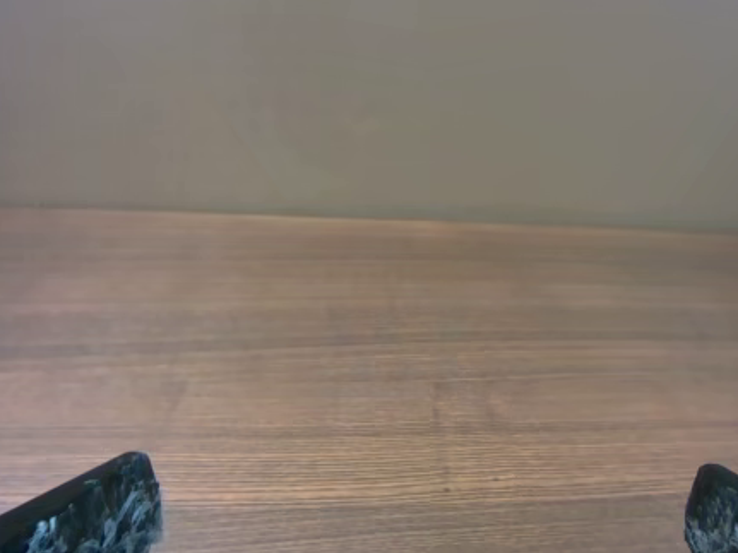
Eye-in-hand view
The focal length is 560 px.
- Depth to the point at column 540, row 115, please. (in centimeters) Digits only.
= 58.8
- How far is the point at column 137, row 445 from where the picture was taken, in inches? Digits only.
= 12.8
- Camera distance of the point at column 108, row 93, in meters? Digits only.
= 0.567
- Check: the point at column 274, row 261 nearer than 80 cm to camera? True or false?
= True
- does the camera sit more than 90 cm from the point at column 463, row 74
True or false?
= False
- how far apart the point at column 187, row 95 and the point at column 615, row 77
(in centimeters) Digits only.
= 43.9
